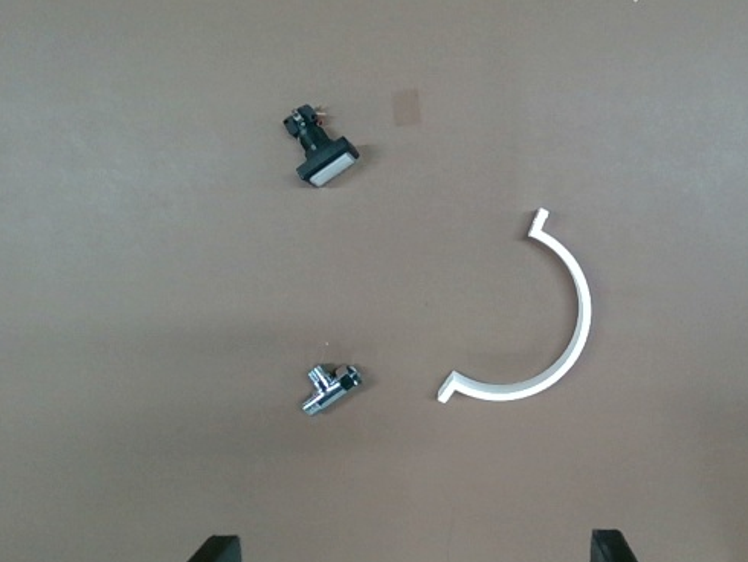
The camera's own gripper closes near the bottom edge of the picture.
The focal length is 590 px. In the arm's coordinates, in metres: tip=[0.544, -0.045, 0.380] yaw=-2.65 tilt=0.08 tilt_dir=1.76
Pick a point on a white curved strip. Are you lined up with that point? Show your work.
White curved strip: pixel (457, 384)
Going straight down, the gripper lands at: (456, 319)
Gap right in the picture ~ 0.000 m
Gap up in the picture ~ -0.057 m
Picture right, in the arm's axes = (cos(yaw), sin(yaw)) = (cos(-2.65), sin(-2.65)) = (-0.882, -0.472)
Picture up, in the arm's axes = (-sin(yaw), cos(yaw)) = (0.472, -0.882)
Move = gap right * picture right + gap up * picture up = 0.000 * (-0.882, -0.472) + (-0.057) * (0.472, -0.882) = (-0.027, 0.050) m
Target = tip + move = (0.544, -0.045) + (-0.027, 0.050) = (0.517, 0.005) m
Distance to move = sqrt((-0.027)**2 + 0.050**2) = 0.057 m
Lined up (within 0.02 m)? 0.057 >= 0.02, so no
